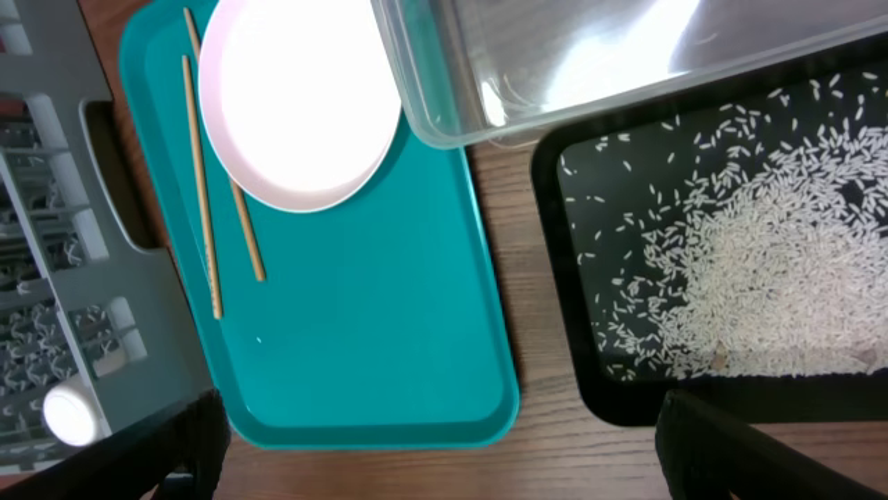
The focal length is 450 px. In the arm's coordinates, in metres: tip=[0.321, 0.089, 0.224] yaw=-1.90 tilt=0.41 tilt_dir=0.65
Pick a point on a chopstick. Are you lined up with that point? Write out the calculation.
Chopstick: pixel (247, 222)
Spot straight below the gripper: (557, 237)
Offset right in the image: about -0.269 m
Offset up in the image: about -0.005 m (as if seen from straight overhead; perspective puts the point's pixel above the landing spot)
Image right, in the arm's axes = (cos(yaw), sin(yaw)) = (cos(-1.90), sin(-1.90)) = (-0.323, -0.946)
Image up, in the arm's axes = (-sin(yaw), cos(yaw)) = (0.946, -0.323)
Move = offset right * image right + offset up * image up = -0.269 * (-0.323, -0.946) + (-0.005) * (0.946, -0.323) = (0.082, 0.256) m
New position = tip + move = (0.321, 0.089) + (0.082, 0.256) = (0.403, 0.345) m
Length of the move = sqrt(0.082^2 + 0.256^2) = 0.269 m
Lined up (within 0.02 m)? 0.269 >= 0.02, so no
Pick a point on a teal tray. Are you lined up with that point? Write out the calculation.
Teal tray: pixel (355, 346)
Spot straight below the gripper: (557, 237)
Offset right in the image: about -0.162 m
Offset up in the image: about -0.106 m
Image right, in the arm's axes = (cos(yaw), sin(yaw)) = (cos(-1.90), sin(-1.90)) = (-0.323, -0.946)
Image up, in the arm's axes = (-sin(yaw), cos(yaw)) = (0.946, -0.323)
Move = offset right * image right + offset up * image up = -0.162 * (-0.323, -0.946) + (-0.106) * (0.946, -0.323) = (-0.048, 0.187) m
New position = tip + move = (0.321, 0.089) + (-0.048, 0.187) = (0.273, 0.276) m
Length of the move = sqrt((-0.048)^2 + 0.187^2) = 0.193 m
Lined up (within 0.02 m)? 0.193 >= 0.02, so no
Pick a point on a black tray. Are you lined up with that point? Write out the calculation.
Black tray: pixel (834, 397)
Spot straight below the gripper: (557, 237)
Offset right in the image: about 0.161 m
Offset up in the image: about -0.080 m
Image right, in the arm's axes = (cos(yaw), sin(yaw)) = (cos(-1.90), sin(-1.90)) = (-0.323, -0.946)
Image up, in the arm's axes = (-sin(yaw), cos(yaw)) = (0.946, -0.323)
Move = offset right * image right + offset up * image up = 0.161 * (-0.323, -0.946) + (-0.080) * (0.946, -0.323) = (-0.128, -0.126) m
New position = tip + move = (0.321, 0.089) + (-0.128, -0.126) = (0.193, -0.037) m
Length of the move = sqrt((-0.128)^2 + (-0.126)^2) = 0.180 m
Lined up (within 0.02 m)? 0.180 >= 0.02, so no
